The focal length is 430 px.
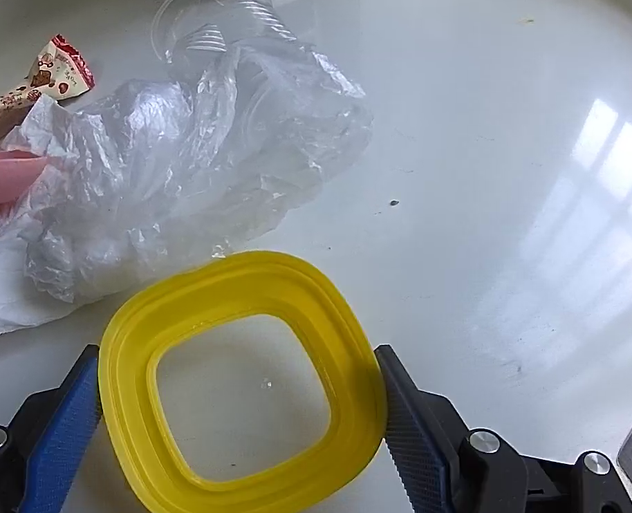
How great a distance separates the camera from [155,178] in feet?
0.412

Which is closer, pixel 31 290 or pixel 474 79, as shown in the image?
pixel 31 290

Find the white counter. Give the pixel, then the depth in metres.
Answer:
(512, 115), 0.213 metres

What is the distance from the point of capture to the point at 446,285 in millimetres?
158

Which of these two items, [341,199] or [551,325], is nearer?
[551,325]

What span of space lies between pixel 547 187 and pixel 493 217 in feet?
0.137

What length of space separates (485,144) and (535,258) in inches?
2.64

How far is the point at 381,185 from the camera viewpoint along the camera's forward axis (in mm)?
185

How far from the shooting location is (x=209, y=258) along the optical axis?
138 mm

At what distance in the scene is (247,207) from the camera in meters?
0.133

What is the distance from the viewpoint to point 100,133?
121mm

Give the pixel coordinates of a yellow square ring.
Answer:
(243, 502)

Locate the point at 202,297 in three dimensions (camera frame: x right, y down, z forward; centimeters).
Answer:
(-3.3, 1.2, 12.0)

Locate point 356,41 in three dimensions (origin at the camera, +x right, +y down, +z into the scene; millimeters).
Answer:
(31, -140, 253)

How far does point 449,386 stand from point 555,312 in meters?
0.057

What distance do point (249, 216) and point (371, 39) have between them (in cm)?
18.7

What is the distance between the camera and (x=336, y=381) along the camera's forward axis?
114 mm

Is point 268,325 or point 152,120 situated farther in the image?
point 268,325

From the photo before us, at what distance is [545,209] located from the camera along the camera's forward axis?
17.8 cm

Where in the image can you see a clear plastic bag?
(208, 156)
